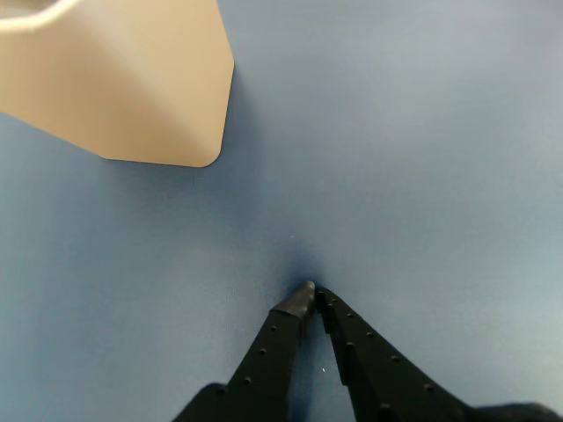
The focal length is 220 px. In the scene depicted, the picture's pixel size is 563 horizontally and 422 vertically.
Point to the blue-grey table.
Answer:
(421, 158)

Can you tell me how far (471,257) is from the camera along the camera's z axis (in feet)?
0.423
